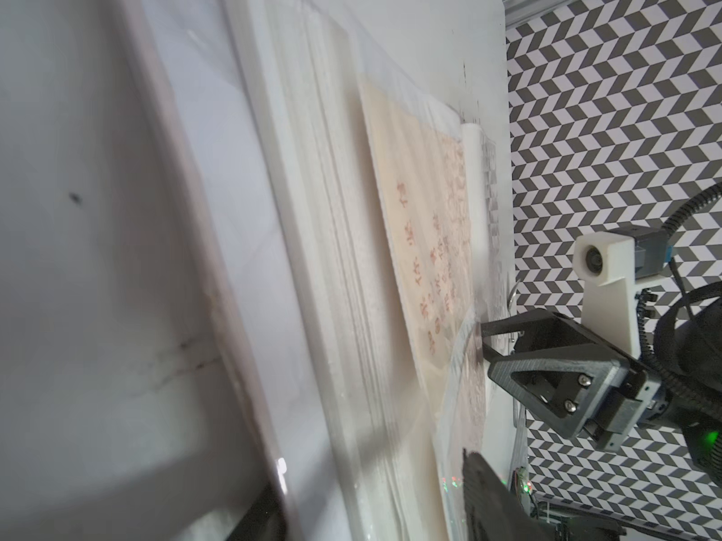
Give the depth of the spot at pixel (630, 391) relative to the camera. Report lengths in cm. 20.7
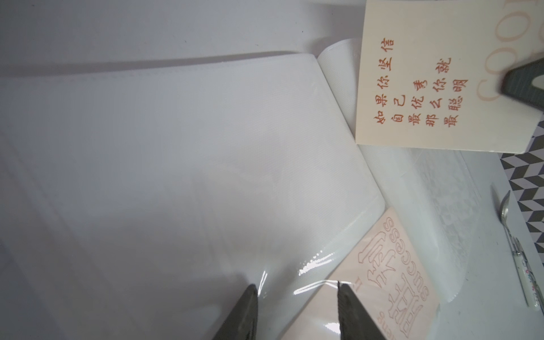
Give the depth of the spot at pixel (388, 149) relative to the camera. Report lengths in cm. 18.1
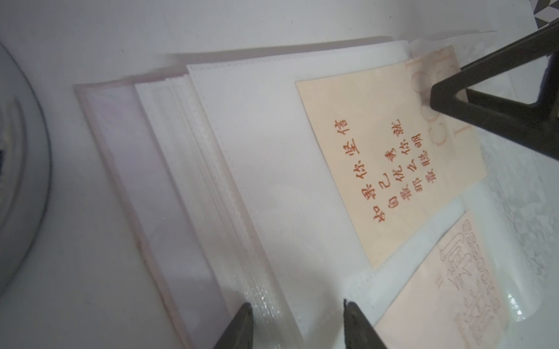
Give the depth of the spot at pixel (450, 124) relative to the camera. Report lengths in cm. 17.7
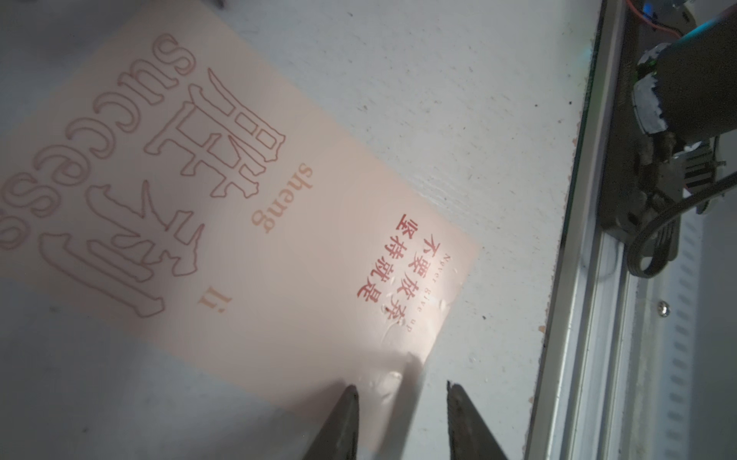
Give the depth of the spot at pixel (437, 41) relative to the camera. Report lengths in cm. 12.7
